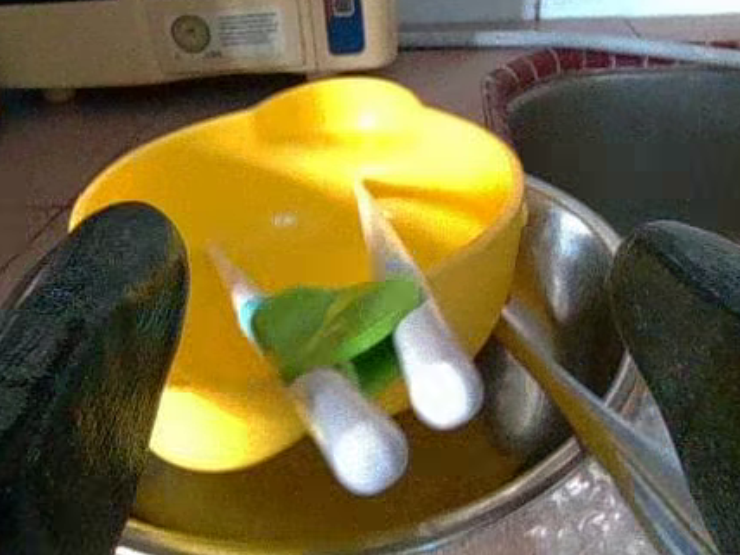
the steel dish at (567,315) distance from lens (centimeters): 19
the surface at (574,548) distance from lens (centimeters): 14
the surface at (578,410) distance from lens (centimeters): 13
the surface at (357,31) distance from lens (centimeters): 34
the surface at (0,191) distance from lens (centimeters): 31
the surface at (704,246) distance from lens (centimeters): 9
